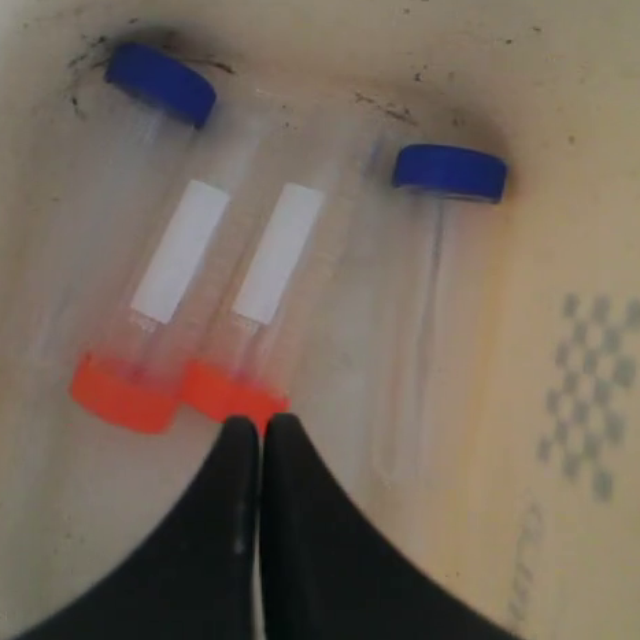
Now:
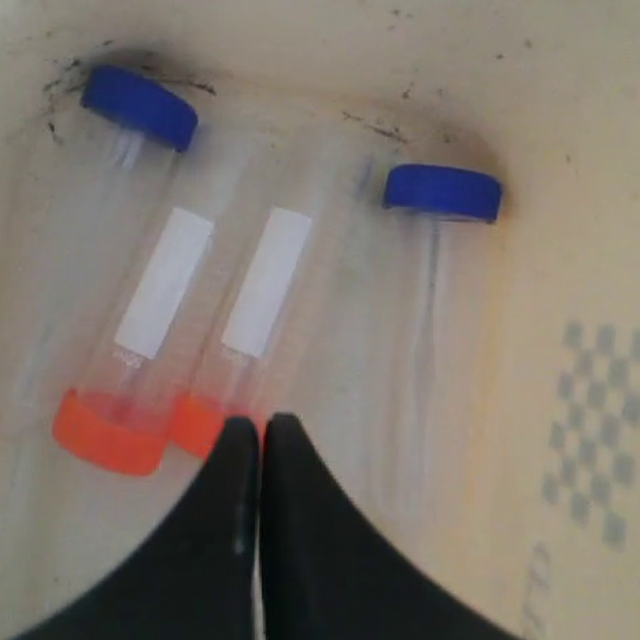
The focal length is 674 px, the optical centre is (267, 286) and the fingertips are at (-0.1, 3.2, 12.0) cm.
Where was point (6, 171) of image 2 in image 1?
[30, 142]
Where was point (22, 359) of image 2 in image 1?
[42, 321]
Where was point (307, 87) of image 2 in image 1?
[323, 68]
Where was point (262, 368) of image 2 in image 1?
[271, 335]
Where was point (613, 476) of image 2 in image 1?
[603, 434]
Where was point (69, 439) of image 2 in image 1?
[85, 398]
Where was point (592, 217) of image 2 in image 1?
[591, 193]
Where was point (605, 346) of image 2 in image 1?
[600, 316]
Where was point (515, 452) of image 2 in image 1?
[513, 418]
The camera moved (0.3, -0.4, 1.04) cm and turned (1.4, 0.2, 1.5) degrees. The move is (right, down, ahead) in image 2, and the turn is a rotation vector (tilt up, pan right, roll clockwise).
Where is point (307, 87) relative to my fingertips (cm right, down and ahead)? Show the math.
Same point in image 1: (323, 68)
Lens distortion: small
Corrected for the turn = (323, 68) rotated by (-1.4, -0.2, -1.5) degrees = (315, 85)
Disparity in x = 315 - 307 = 8 px, too small to triangulate
Depth by eye ≈ 21.1 cm
Right of the camera = (x - centre x) × depth / focal length = (307 - 267) × 21.1 / 674 = 1.3 cm
Down from the camera = (y - centre y) × depth / focal length = (87 - 286) × 21.1 / 674 = -6.2 cm
Offset = (right, down, depth) - fingertips = (1.3, -6.2, 21.1) - (-0.1, 3.2, 12.0) = (1.4, -9.4, 9.1) cm
Is that point where the fingertips would close? no
